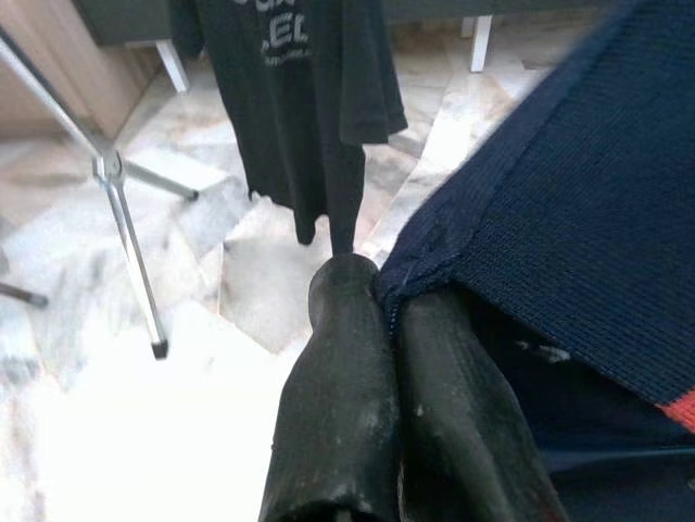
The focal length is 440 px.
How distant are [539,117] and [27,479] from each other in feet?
3.086

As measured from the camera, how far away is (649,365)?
2.72 inches

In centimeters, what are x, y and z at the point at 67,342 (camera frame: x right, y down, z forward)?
(-56.5, 15.5, 87.3)

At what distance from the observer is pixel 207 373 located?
2.633ft

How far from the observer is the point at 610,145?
0.253 ft

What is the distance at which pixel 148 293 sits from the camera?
810mm

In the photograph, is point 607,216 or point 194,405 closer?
point 607,216

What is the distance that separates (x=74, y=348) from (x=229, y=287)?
0.324 metres

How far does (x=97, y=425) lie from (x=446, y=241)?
878 millimetres

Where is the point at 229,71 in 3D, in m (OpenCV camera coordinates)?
(-0.182, -0.296, 0.666)

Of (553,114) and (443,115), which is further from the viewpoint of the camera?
(443,115)

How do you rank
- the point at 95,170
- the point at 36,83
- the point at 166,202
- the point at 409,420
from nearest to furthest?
the point at 409,420 < the point at 36,83 < the point at 95,170 < the point at 166,202

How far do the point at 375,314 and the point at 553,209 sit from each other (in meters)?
0.036

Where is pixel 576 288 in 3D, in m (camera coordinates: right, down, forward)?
(0.038, 0.004, 0.072)

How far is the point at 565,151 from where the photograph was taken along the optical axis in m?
0.078

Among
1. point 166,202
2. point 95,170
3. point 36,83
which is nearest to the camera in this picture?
point 36,83

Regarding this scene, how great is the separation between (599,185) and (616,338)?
0.026 meters

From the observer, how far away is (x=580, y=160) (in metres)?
0.077

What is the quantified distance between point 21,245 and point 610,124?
1287 mm

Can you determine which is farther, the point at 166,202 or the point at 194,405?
the point at 166,202

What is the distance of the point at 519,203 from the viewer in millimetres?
76

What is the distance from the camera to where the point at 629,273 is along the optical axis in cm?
7.1

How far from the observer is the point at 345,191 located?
2.131ft
